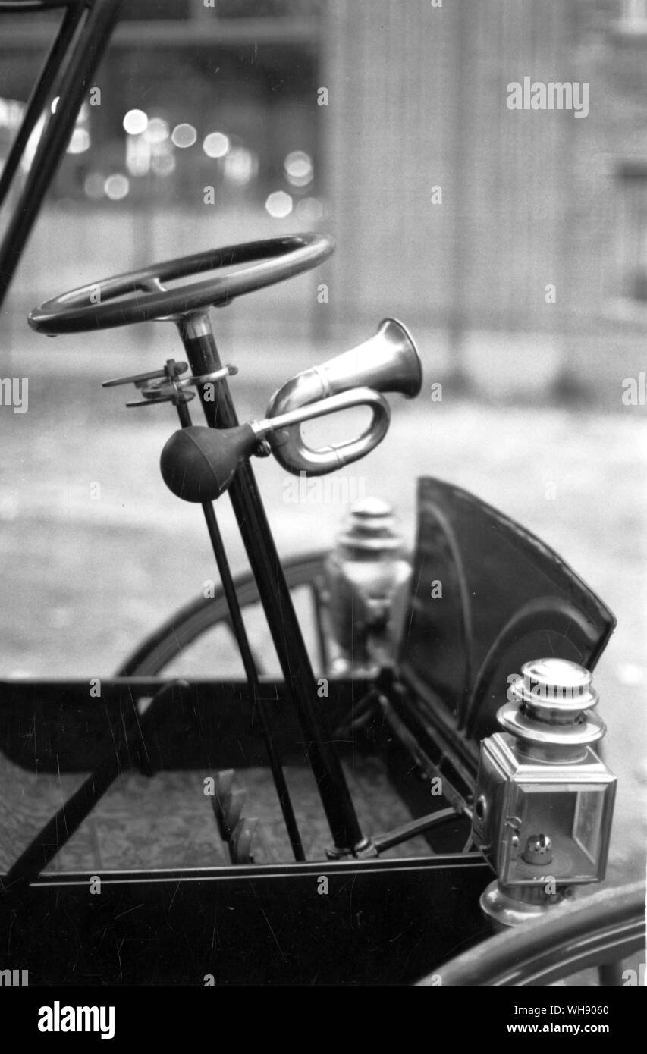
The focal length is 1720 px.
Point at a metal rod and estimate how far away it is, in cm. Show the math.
Location: (275, 600)
Endpoints: (191, 318), (351, 853)
Size in pixels = √((351 - 191)² + (853 - 318)²) = 558 px
Physical size ≈ 67.8 cm
Depth = focal length · physical size / size in pixels = 1720 · 67.8 / 558 = 209.0 cm
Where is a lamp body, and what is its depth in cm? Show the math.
Location: (368, 591)
Endpoints: (362, 675), (372, 500)
Size in pixels = √((372 - 362)² + (675 - 500)²) = 175 px
Physical size ≈ 28.6 cm
Depth = focal length · physical size / size in pixels = 1720 · 28.6 / 175 = 281.1 cm
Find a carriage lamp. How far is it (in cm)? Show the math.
Location: (541, 794)
Endpoints: (529, 916), (557, 659)
Size in pixels = √((557 - 529)² + (916 - 659)²) = 259 px
Physical size ≈ 28.9 cm
Depth = focal length · physical size / size in pixels = 1720 · 28.9 / 259 = 191.9 cm
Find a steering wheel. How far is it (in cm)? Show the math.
Location: (186, 297)
Endpoints: (30, 324), (334, 245)
Size in pixels = √((334 - 30)² + (324 - 245)²) = 314 px
Physical size ≈ 35.5 cm
Depth = focal length · physical size / size in pixels = 1720 · 35.5 / 314 = 194.5 cm
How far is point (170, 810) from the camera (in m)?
2.376
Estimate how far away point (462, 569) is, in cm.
233.9
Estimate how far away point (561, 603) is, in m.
2.068
